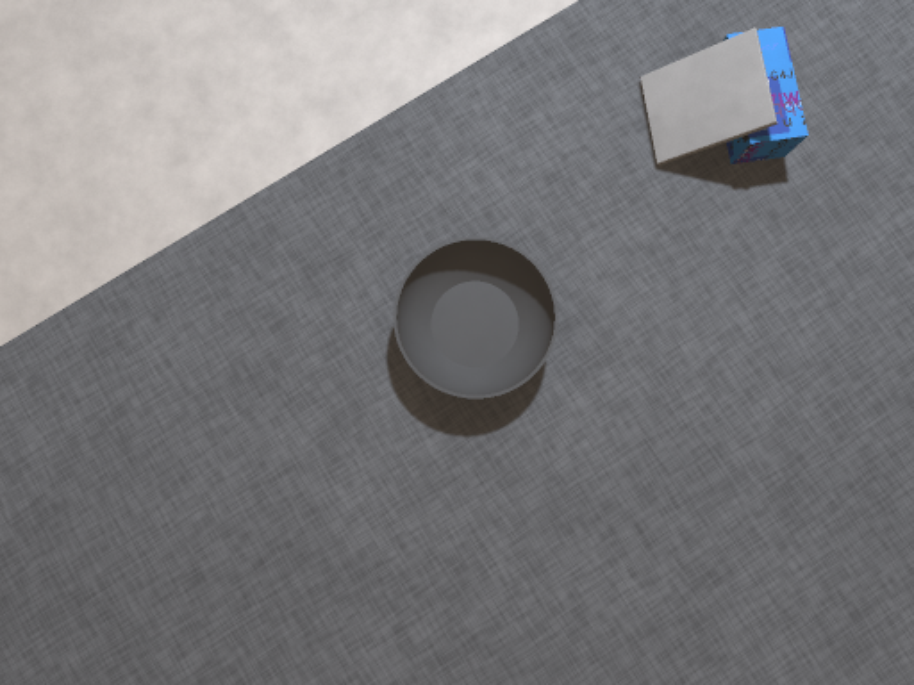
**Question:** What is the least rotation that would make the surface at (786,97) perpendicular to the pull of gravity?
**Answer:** 0 deg

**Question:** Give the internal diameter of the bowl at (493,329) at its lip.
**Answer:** 10.8 centimeters

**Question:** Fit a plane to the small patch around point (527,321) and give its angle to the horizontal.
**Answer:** 34 deg

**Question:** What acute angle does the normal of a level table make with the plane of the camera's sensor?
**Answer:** 82 deg

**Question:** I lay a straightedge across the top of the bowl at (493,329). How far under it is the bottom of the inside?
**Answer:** 3.1 centimeters

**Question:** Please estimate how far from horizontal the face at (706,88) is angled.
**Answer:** 35 deg

